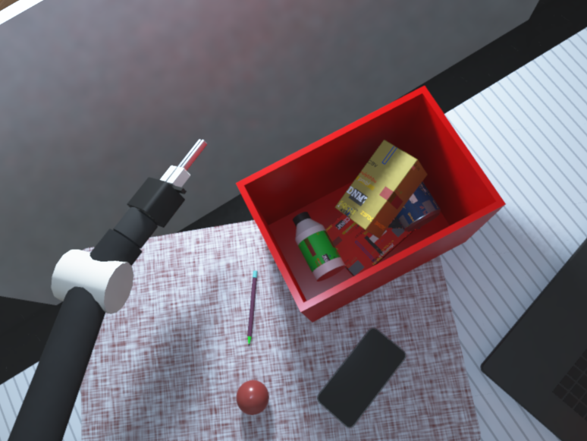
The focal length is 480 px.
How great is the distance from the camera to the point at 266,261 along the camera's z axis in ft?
2.813

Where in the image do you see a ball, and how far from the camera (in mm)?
[252, 397], 747 mm

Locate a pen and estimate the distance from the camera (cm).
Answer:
(252,306), 83.0 cm

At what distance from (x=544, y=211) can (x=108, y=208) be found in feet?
3.324

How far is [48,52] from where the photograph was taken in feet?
2.477

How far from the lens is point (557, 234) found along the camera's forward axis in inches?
32.24

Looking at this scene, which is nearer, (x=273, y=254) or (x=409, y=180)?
(x=273, y=254)

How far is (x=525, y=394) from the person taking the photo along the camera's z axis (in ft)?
2.451

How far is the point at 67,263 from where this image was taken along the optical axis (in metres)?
0.633

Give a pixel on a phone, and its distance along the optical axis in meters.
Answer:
(361, 377), 0.780 meters

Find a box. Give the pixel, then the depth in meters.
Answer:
[381, 189], 0.694 meters

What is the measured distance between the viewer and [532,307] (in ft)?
2.561

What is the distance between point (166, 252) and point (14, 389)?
36.0 centimetres

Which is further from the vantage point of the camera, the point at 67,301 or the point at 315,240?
the point at 315,240

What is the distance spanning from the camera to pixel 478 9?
142.3 cm

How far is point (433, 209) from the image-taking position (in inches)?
29.36

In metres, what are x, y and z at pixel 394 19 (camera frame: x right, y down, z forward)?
(0.258, -0.513, 1.220)

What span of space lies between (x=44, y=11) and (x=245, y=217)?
98.1cm

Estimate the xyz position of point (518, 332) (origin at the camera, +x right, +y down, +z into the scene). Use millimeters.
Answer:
(364, 180, 772)

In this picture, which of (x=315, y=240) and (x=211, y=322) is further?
(x=211, y=322)

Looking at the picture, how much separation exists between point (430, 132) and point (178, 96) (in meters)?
0.560
